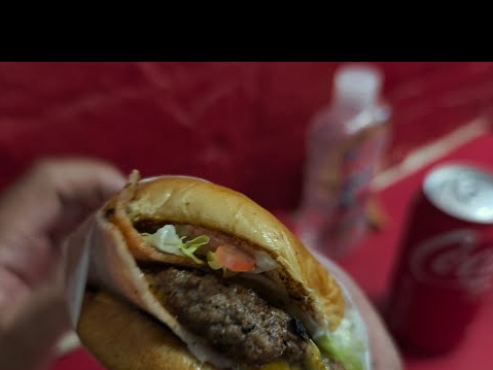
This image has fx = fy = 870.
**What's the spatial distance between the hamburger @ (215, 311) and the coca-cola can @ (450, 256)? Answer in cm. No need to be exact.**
20 cm

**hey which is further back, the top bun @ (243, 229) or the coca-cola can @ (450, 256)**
The coca-cola can

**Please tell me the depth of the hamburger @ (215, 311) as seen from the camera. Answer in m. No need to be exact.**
0.35 m

